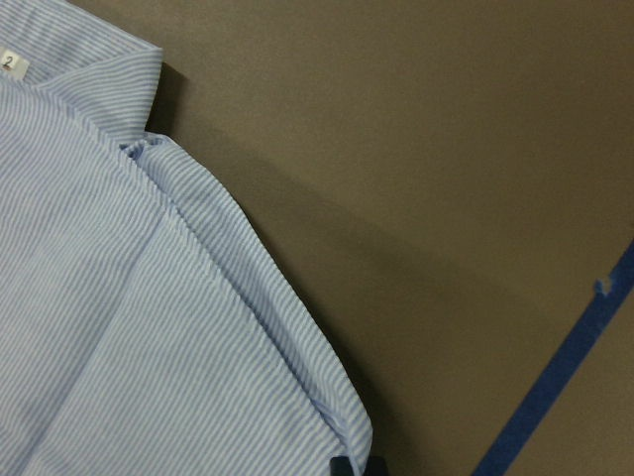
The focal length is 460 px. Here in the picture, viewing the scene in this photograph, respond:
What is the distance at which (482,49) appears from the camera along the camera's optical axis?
0.661 feet

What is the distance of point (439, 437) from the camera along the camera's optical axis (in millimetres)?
190

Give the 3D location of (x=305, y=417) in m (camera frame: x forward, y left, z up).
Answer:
(0.167, 0.005, -0.066)

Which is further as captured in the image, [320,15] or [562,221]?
[320,15]

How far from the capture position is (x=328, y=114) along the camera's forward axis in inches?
8.30

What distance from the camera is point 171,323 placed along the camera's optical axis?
0.19 m

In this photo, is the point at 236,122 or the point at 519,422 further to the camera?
the point at 236,122

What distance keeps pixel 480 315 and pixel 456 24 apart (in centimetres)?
12.9

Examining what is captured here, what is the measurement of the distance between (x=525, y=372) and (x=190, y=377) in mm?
137

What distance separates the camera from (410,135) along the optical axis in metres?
0.20

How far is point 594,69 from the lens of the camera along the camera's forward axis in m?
0.19

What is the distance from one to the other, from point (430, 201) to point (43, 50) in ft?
0.67

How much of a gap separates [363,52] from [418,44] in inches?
0.98

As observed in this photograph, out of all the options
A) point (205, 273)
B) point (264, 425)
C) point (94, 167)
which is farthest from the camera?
point (94, 167)

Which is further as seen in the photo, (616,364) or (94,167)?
(94,167)

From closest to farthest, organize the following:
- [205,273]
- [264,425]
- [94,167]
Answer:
[264,425] < [205,273] < [94,167]

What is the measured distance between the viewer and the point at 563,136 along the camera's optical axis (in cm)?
19.2

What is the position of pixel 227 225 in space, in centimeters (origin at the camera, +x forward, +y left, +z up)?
(19.7, 3.9, 0.5)

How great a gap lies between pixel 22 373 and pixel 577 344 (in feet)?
0.79

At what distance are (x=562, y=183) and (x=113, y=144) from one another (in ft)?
0.65

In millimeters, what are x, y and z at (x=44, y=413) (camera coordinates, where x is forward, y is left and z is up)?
(205, 123, -79)

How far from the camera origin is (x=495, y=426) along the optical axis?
18.6 cm

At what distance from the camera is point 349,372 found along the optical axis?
0.20 metres
